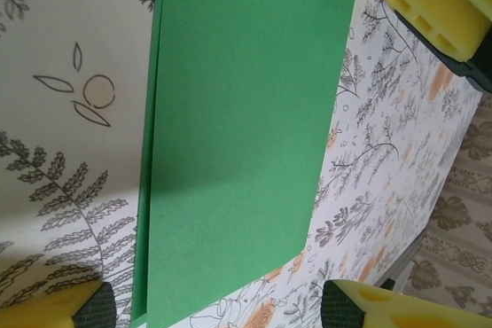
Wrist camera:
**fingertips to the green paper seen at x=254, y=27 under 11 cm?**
Yes

